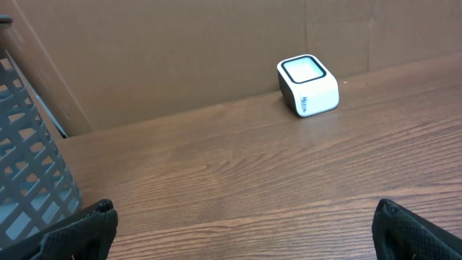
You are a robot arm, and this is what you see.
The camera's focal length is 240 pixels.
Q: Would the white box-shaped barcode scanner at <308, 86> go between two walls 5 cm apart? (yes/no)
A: no
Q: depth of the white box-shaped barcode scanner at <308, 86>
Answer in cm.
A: approximately 44.7 cm
